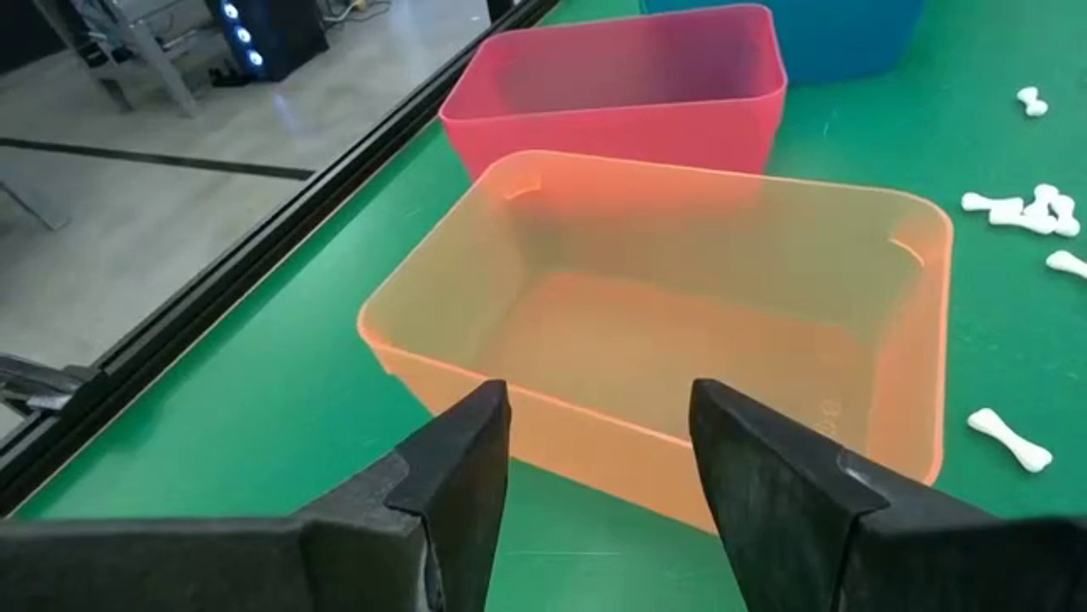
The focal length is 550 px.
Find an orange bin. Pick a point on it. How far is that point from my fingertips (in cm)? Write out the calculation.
Where the fingertips would meet: pixel (598, 408), depth ≈ 11.0 cm
Orange bin: pixel (680, 349), depth ≈ 27.2 cm
Ahead = object depth − fingertip depth = 27.2 − 11.0 = 16.2 cm
Right of the fingertips ≈ 5.5 cm
Down from the fingertips ≈ -0.1 cm
Straight-line distance = √(ahead² + right² + down²) = √(16.2² + 5.5² + (-0.1)²) = 17.1 cm
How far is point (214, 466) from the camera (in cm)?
26.9
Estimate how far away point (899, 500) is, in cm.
6.1
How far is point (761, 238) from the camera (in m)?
0.255
